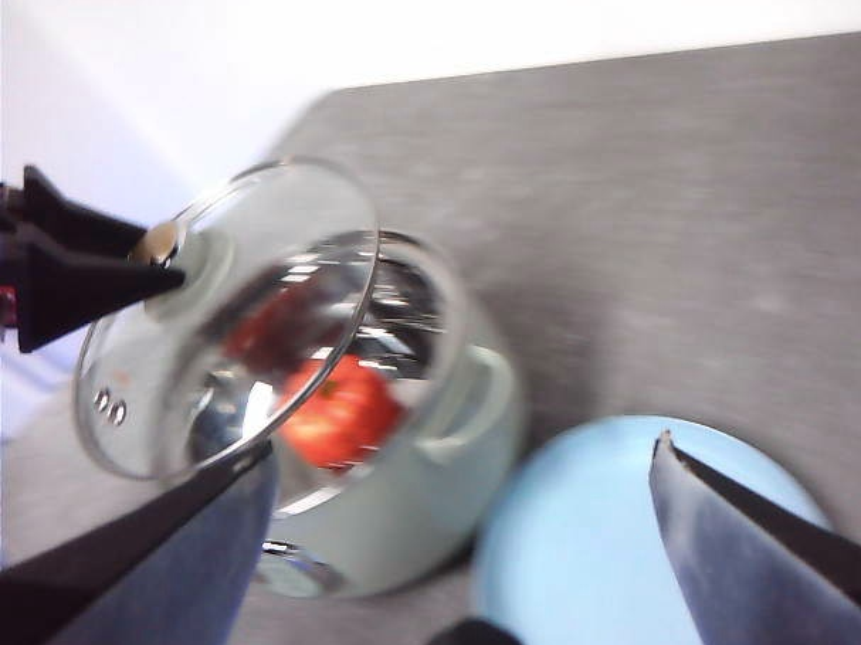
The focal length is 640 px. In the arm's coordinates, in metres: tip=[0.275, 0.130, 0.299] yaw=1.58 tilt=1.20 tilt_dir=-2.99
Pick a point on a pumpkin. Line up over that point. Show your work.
Pumpkin: at (338, 411)
Spot straight below the gripper: below the image
Offset right in the image ≈ -0.156 m
Offset up in the image ≈ 0.193 m
Image right, in the arm's axes = (cos(yaw), sin(yaw)) = (cos(1.58), sin(1.58)) = (-0.009, 1.000)
Image up, in the arm's axes = (-sin(yaw), cos(yaw)) = (-1.000, -0.009)
Move = offset right × image right + offset up × image up = -0.156 × (-0.009, 1.000) + 0.193 × (-1.000, -0.009) = (-0.192, -0.158) m
New position = tip + move = (0.275, 0.130) + (-0.192, -0.158) = (0.083, -0.028) m
Length of the move = √((-0.192)² + (-0.158)²) = 0.249 m
Already lined up (within 0.02 m)? 0.249 ≥ 0.02, so no
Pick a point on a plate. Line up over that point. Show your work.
Plate: at (596, 560)
Spot straight below the gripper: below the image
Offset right in the image ≈ -0.013 m
Offset up in the image ≈ 0.110 m
Image right, in the arm's axes = (cos(yaw), sin(yaw)) = (cos(1.58), sin(1.58)) = (-0.009, 1.000)
Image up, in the arm's axes = (-sin(yaw), cos(yaw)) = (-1.000, -0.009)
Move = offset right × image right + offset up × image up = -0.013 × (-0.009, 1.000) + 0.110 × (-1.000, -0.009) = (-0.110, -0.014) m
New position = tip + move = (0.275, 0.130) + (-0.110, -0.014) = (0.165, 0.116) m
Length of the move = √((-0.110)² + (-0.014)²) = 0.111 m
Already lined up (within 0.02 m)? 0.111 ≥ 0.02, so no
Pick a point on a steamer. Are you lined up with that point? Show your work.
Steamer: at (412, 485)
Spot straight below the gripper: below the image
Offset right in the image ≈ -0.099 m
Offset up in the image ≈ 0.126 m
Image right, in the arm's axes = (cos(yaw), sin(yaw)) = (cos(1.58), sin(1.58)) = (-0.009, 1.000)
Image up, in the arm's axes = (-sin(yaw), cos(yaw)) = (-1.000, -0.009)
Move = offset right × image right + offset up × image up = -0.099 × (-0.009, 1.000) + 0.126 × (-1.000, -0.009) = (-0.125, -0.100) m
New position = tip + move = (0.275, 0.130) + (-0.125, -0.100) = (0.150, 0.030) m
Length of the move = √((-0.125)² + (-0.100)²) = 0.160 m
Lined up (within 0.02 m)? 0.160 ≥ 0.02, so no
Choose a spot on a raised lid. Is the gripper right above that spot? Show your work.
Raised lid: at (234, 315)
Spot straight below the gripper: below the image
Offset right in the image ≈ -0.224 m
Offset up in the image ≈ 0.262 m
Image right, in the arm's axes = (cos(yaw), sin(yaw)) = (cos(1.58), sin(1.58)) = (-0.009, 1.000)
Image up, in the arm's axes = (-sin(yaw), cos(yaw)) = (-1.000, -0.009)
Move = offset right × image right + offset up × image up = -0.224 × (-0.009, 1.000) + 0.262 × (-1.000, -0.009) = (-0.260, -0.226) m
New position = tip + move = (0.275, 0.130) + (-0.260, -0.226) = (0.015, -0.096) m
Length of the move = √((-0.260)² + (-0.226)²) = 0.344 m
Lined up (within 0.02 m)? 0.344 ≥ 0.02, so no
